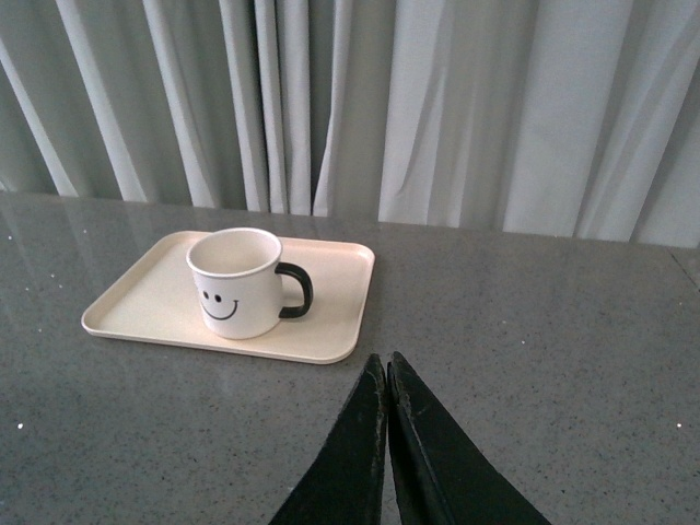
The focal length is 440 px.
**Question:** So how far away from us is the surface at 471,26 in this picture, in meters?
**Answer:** About 0.509 m

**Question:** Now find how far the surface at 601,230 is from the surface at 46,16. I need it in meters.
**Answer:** About 0.870 m

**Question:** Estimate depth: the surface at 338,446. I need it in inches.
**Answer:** About 2.7 in

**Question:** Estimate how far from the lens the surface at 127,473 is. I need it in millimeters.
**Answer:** About 334 mm

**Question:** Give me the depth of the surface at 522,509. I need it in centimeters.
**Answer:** About 5.8 cm

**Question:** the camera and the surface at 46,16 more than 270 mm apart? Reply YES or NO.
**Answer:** YES

